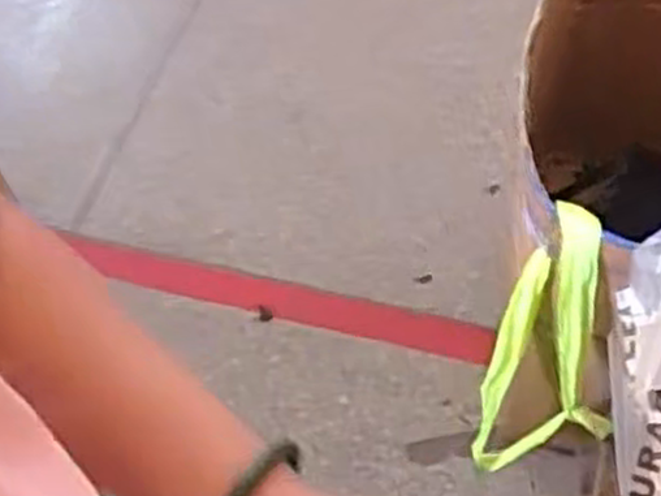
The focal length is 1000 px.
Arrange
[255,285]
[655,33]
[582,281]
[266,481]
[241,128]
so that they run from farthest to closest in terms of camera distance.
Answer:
[241,128] > [255,285] > [655,33] > [582,281] > [266,481]

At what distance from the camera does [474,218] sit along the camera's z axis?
148.3cm

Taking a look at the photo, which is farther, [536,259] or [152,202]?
[152,202]

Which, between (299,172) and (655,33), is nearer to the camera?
(655,33)

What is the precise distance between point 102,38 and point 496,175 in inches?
27.95

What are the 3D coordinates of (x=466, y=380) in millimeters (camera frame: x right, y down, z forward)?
(186, 182, 1362)

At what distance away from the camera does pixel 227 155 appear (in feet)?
5.227

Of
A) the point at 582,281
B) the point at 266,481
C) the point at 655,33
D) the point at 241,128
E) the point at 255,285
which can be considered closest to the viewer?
the point at 266,481

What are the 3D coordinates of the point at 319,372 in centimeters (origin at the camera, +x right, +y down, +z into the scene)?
(-1.5, 17.5, 140.4)

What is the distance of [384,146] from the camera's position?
160.1 cm

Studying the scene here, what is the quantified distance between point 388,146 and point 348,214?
0.147 meters

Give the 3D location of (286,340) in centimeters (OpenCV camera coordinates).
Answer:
(-6.1, 13.1, 143.0)

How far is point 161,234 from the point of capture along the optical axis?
4.959ft

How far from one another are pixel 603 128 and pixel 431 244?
0.303 meters

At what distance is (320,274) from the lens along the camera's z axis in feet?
4.848

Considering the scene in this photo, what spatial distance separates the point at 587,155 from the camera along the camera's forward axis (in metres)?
1.492

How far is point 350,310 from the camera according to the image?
56.91 inches

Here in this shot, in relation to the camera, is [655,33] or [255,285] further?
[255,285]

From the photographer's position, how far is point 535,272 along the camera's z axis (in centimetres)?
97.2

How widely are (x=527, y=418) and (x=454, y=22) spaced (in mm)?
821

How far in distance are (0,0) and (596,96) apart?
1026 mm

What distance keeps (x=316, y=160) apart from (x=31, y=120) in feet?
1.560

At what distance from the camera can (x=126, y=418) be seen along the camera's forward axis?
443mm
